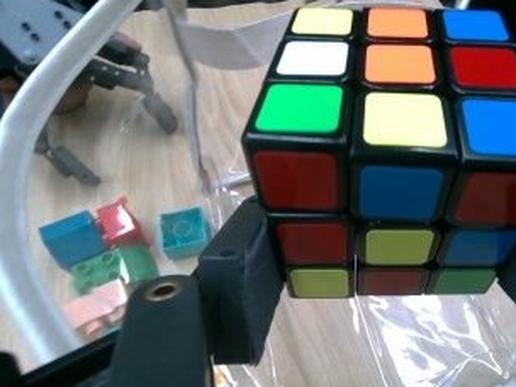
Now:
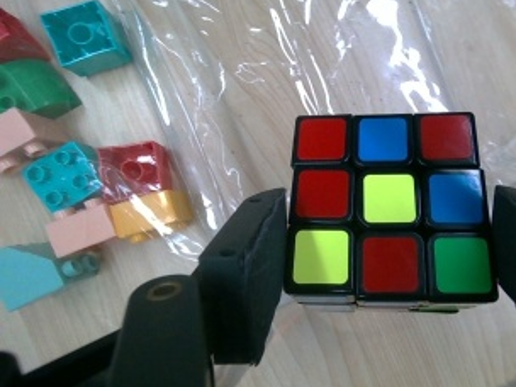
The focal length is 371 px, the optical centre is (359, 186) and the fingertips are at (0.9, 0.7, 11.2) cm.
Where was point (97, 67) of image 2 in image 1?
[185, 253]
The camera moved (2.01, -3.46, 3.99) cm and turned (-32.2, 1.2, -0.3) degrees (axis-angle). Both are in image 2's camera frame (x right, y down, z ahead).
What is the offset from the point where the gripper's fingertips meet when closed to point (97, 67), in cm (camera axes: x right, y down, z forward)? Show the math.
Match in image 1: (185, 253)
Lens distortion: small
Without the rotation = (185, 253) rotated by (32.2, -1.2, 0.3) degrees = (164, 35)
Disparity in x = 164 - 97 = 67 px
Pixels from centre = 164 - 359 = -195 px
Depth = (focal length × move right - pixels from centre × move ahead) / disparity = (371 × 2.01 - (-195) × 3.99) / 67 = (745.71 - (-778.05)) / 67 = 1523.76 / 67 = 22.7 cm
Right of the camera ≈ -16.2 cm
Down from the camera ≈ -7.4 cm
Offset = (right, down, depth) - fingertips = (-16.2, -7.4, 22.7) - (0.9, 0.7, 11.2) = (-17.1, -8.1, 11.5) cm
Would closing now pinch that exact spot? no
